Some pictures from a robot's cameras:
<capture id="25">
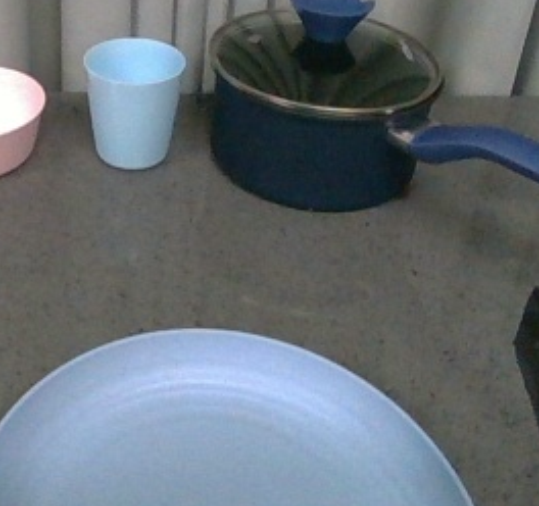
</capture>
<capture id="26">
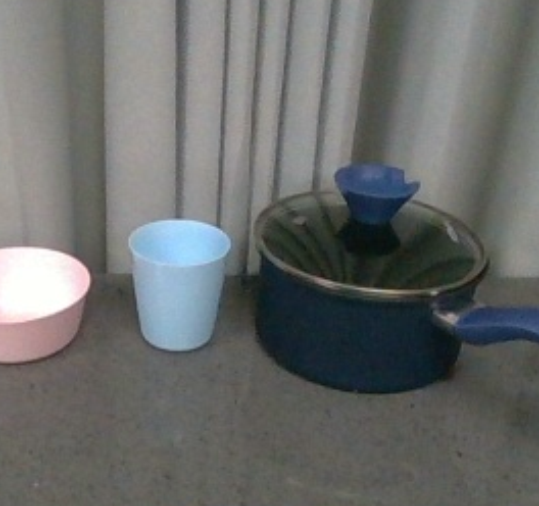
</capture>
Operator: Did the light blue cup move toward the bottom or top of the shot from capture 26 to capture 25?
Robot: top
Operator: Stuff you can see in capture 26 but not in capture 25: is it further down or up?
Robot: up
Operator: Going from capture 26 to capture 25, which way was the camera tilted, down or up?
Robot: down
